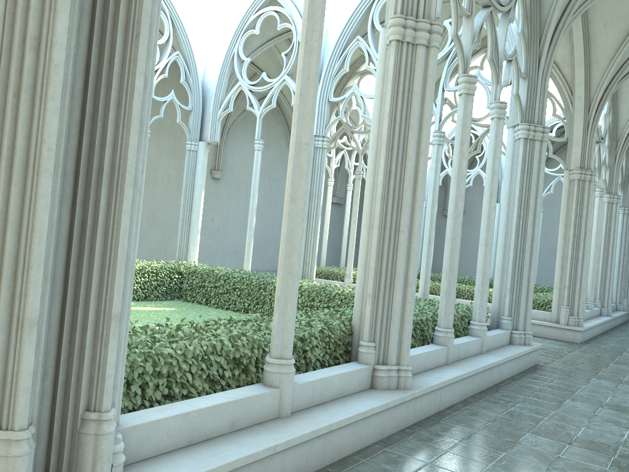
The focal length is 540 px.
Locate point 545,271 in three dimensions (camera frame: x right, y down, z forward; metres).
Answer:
(10.75, 1.65, 25.38)

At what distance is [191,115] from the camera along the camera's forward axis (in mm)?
14166

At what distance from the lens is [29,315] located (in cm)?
236

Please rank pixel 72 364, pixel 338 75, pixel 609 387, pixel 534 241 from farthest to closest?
pixel 338 75
pixel 534 241
pixel 609 387
pixel 72 364

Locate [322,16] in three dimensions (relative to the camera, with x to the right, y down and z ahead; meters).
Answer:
(0.06, -1.74, 4.32)

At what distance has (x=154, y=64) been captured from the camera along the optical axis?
3130 millimetres

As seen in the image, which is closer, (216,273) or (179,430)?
(179,430)

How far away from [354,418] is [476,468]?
3.62 ft

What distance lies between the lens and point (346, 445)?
14.8 feet

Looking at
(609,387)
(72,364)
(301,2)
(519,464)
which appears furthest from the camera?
(301,2)

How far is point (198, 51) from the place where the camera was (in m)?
15.1

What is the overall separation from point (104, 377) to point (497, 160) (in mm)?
6761

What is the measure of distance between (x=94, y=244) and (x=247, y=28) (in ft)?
39.5

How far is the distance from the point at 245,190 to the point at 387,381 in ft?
56.6

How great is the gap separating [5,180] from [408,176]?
3878mm

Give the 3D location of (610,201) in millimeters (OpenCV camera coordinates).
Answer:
(9022, -1059, 16617)

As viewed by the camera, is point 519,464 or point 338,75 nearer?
point 519,464

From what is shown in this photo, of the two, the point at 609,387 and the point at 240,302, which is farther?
the point at 240,302

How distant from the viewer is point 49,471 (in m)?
2.67

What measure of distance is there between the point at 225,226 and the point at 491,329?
13562 millimetres

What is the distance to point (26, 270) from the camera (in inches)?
92.8

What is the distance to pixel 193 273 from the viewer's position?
12.6 m

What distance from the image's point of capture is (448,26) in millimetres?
10324
